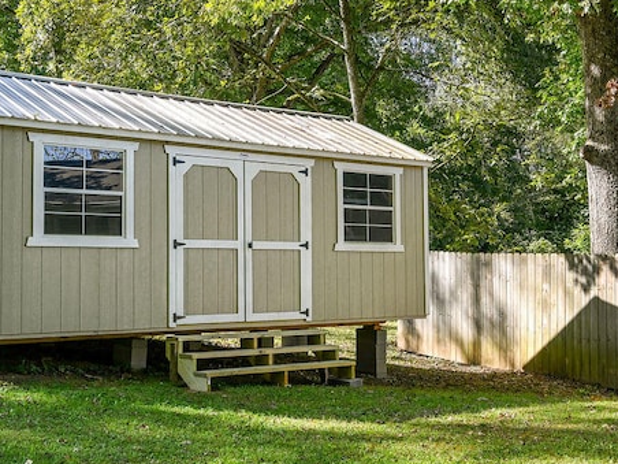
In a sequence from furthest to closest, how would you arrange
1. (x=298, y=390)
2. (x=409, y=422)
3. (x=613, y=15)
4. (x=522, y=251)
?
(x=522, y=251), (x=613, y=15), (x=298, y=390), (x=409, y=422)

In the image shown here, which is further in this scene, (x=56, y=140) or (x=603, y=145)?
(x=603, y=145)

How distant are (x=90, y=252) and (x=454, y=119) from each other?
11.0 m

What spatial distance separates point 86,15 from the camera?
17.7 meters

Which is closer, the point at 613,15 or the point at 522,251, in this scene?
the point at 613,15

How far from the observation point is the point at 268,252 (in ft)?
34.3

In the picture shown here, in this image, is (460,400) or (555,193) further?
(555,193)

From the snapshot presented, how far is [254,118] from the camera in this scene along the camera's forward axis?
11.7 meters

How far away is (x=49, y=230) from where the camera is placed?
28.6ft

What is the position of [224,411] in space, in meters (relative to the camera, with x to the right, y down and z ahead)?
(-0.78, 1.66, 8.17)

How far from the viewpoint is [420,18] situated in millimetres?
17004

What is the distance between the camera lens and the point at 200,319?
9884mm

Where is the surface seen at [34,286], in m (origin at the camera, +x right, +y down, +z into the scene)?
(-2.70, 0.54, 8.58)

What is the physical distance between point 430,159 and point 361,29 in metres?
7.14

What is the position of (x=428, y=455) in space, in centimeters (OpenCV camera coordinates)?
(92, 171, 684)

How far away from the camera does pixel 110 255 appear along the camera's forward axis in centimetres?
912

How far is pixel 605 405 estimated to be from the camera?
9.95 m

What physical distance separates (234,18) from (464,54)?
16.0 feet

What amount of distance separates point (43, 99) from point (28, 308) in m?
2.38

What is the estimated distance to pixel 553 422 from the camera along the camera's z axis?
343 inches

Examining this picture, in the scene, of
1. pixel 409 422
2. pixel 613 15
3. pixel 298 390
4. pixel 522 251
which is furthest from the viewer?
pixel 522 251

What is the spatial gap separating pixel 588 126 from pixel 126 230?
671cm

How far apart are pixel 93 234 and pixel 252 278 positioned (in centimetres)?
208
